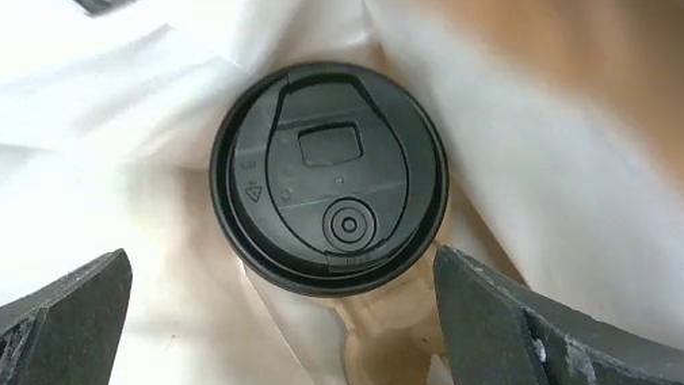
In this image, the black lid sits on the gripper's right.
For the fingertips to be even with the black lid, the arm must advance 4.5cm.
